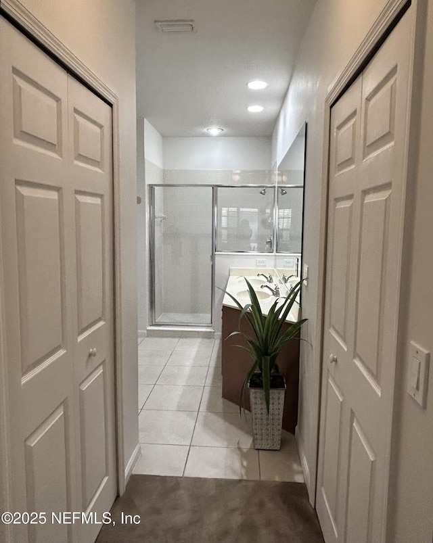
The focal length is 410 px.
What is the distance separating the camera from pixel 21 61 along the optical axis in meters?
1.17

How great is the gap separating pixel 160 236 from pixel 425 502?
182 inches

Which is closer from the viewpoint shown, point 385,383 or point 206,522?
point 385,383

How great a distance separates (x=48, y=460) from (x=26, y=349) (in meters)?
0.43

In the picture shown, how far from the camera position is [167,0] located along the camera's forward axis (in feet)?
7.30

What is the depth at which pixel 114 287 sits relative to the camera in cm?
203

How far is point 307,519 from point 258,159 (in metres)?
4.56

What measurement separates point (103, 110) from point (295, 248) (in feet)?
5.60

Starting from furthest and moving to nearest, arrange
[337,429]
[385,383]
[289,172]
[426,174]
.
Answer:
1. [289,172]
2. [337,429]
3. [385,383]
4. [426,174]

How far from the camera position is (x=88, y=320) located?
1731 mm

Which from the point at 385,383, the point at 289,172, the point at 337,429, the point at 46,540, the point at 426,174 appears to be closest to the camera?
the point at 426,174

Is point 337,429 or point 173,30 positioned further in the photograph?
point 173,30

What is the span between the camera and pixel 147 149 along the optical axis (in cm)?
486

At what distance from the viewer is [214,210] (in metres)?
5.19

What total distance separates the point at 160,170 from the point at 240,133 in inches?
45.9

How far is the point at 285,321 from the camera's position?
2.68 metres

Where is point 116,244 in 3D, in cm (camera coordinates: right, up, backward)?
(-48, 13, -200)

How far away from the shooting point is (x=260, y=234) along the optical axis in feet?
17.0

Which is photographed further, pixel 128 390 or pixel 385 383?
pixel 128 390

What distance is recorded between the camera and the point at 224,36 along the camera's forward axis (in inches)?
103

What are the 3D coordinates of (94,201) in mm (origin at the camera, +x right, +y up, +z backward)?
(-517, 295, -1750)

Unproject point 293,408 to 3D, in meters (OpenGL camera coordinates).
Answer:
(0.52, -0.93, -2.80)

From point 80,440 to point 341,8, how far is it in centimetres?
205
